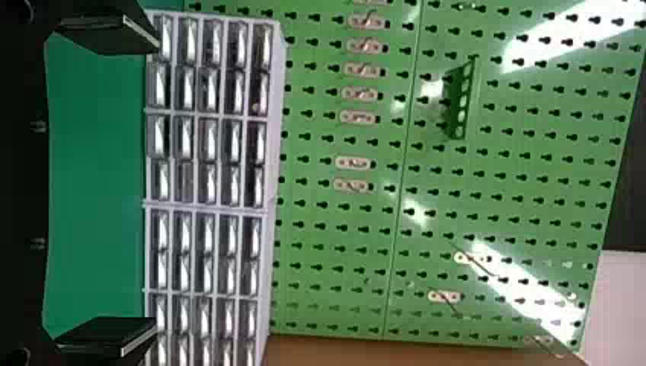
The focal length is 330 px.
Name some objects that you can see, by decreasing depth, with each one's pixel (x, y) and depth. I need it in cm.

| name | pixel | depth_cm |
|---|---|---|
| green perforated pegboard | [450, 170] | 66.6 |
| gray drawer storage cabinet | [215, 86] | 50.3 |

